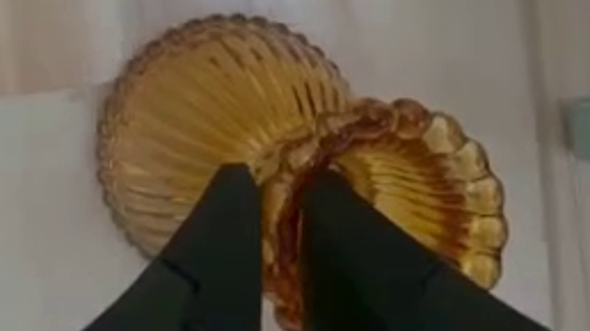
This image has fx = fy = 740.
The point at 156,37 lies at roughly 18.1 centimetres from the camera.
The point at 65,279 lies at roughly 18.2 centimetres from the camera.
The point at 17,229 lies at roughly 17.7 centimetres from the camera.
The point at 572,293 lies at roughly 22.5 centimetres from the camera.
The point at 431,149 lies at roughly 11.9 centimetres from the camera.
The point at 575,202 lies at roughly 22.2 centimetres from the camera.
